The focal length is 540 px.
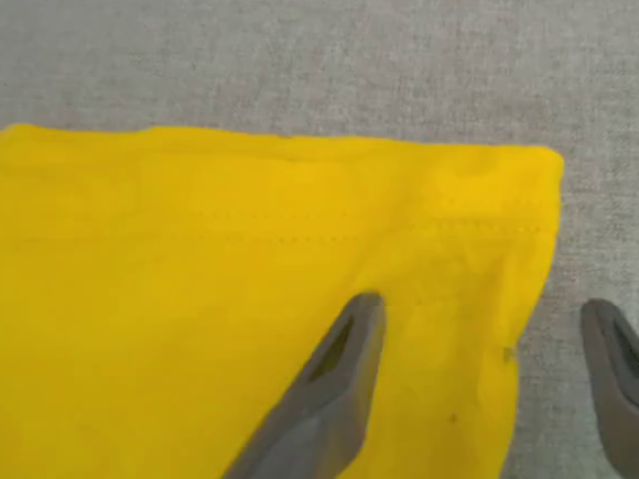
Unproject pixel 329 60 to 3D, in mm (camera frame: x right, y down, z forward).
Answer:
(4, -55, 174)

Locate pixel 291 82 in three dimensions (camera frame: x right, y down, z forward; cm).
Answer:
(-0.8, -4.8, 17.7)

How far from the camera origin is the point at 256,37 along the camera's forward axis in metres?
0.19

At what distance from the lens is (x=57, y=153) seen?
174mm

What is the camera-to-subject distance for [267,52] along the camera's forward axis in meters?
0.18

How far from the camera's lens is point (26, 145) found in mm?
176

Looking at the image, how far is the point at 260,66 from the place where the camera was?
18.3 cm

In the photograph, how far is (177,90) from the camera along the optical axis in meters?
0.19

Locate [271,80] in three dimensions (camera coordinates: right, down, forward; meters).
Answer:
(-0.014, -0.049, 0.179)

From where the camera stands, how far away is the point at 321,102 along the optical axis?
170 mm

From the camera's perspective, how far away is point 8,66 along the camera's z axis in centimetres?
21.0

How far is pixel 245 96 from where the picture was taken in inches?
7.10
